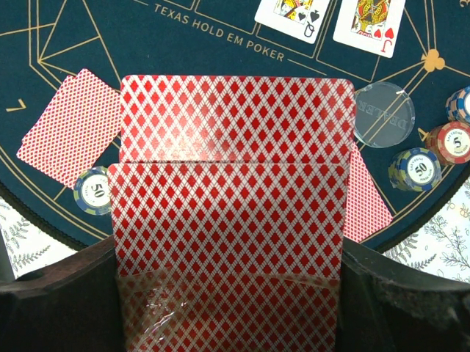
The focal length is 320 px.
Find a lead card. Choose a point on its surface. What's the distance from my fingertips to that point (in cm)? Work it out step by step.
Where the fingertips would meet: pixel (226, 218), depth ≈ 14.9 cm
Lead card: pixel (369, 17), depth ≈ 31.4 cm
Ahead = object depth - fingertip depth = 31.4 - 14.9 = 16.5 cm
Right of the fingertips ≈ 14.1 cm
Down from the fingertips ≈ -18.0 cm
Total distance = sqrt(ahead^2 + right^2 + down^2) = sqrt(16.5^2 + 14.1^2 + (-18.0)^2) = 28.2 cm
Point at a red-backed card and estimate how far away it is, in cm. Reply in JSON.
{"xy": [369, 216], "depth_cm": 30.2}
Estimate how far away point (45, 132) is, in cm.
28.5
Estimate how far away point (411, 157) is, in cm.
28.9
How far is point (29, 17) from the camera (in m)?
0.290
